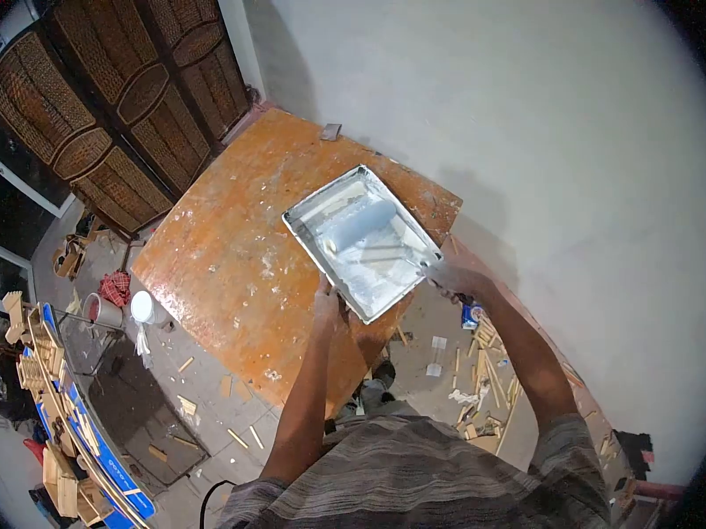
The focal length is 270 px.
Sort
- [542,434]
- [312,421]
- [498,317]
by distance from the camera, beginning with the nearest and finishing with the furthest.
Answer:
[542,434] < [312,421] < [498,317]

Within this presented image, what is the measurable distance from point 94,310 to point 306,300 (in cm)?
163.0

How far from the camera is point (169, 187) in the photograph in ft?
4.67

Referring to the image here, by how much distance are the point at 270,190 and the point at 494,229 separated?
3.802 feet

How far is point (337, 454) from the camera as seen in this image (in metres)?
0.33

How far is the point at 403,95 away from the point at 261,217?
0.89 metres

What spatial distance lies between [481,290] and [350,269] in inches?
13.68

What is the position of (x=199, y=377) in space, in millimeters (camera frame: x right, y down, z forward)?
(-909, 680, 1326)

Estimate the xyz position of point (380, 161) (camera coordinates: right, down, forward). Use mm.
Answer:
(93, -338, 840)

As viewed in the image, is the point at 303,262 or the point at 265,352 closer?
the point at 265,352

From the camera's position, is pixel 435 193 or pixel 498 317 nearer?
pixel 498 317

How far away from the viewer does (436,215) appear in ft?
2.60

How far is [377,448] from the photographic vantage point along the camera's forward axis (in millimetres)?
344

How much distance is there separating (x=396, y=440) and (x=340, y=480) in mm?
151

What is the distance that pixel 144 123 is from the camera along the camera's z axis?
0.97 m

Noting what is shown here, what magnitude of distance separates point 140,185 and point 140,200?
14.0 centimetres

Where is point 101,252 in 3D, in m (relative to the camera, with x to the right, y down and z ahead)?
(-2.112, -0.107, 1.534)

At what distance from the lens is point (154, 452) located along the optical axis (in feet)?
3.41

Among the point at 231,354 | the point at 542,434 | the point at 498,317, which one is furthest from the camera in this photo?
the point at 231,354

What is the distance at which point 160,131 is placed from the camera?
1.11 metres

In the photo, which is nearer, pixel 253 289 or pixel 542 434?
pixel 542 434

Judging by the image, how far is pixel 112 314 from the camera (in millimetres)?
1307

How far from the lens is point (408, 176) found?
0.83m
